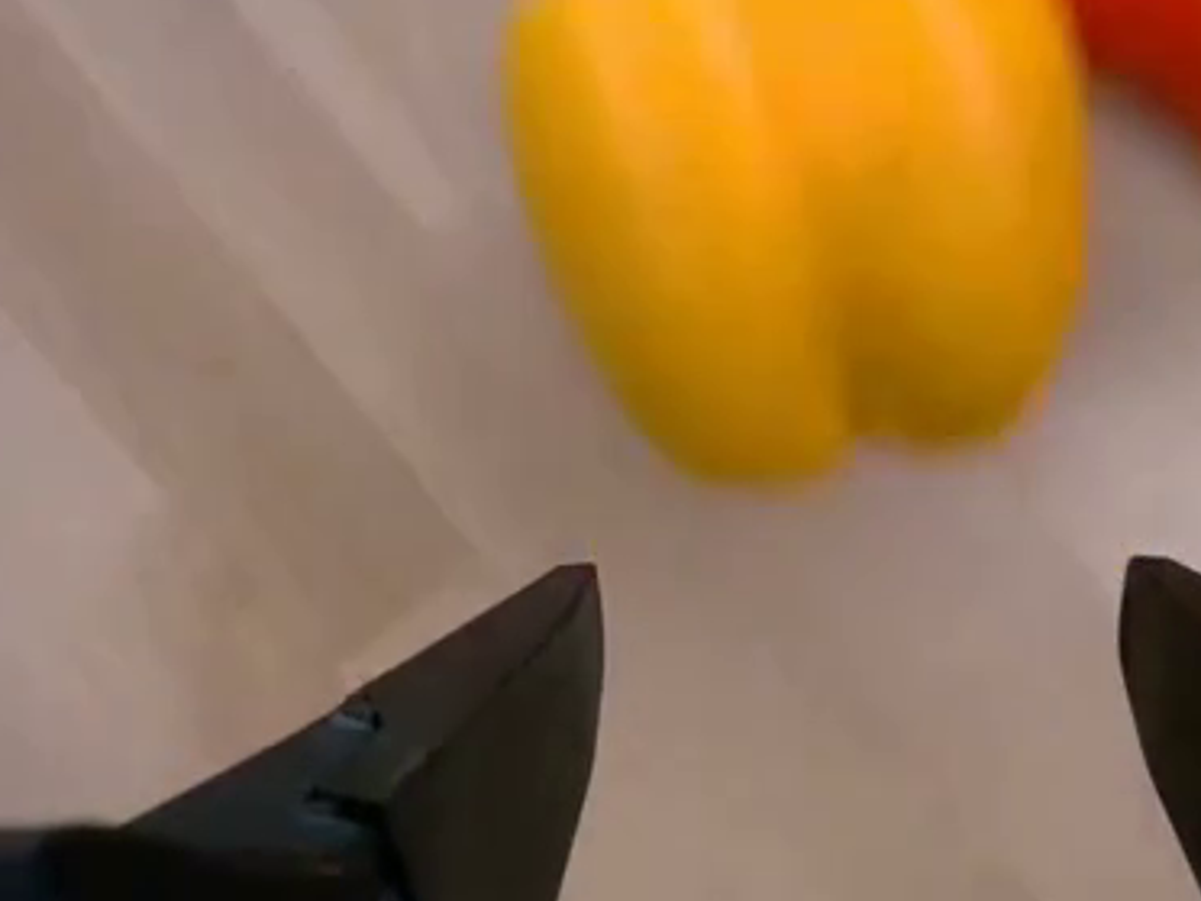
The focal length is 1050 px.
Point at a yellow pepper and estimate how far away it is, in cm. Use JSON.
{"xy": [799, 127], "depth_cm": 11.8}
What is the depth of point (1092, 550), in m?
0.193
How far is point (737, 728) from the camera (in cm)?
21.3
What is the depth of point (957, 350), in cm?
12.2
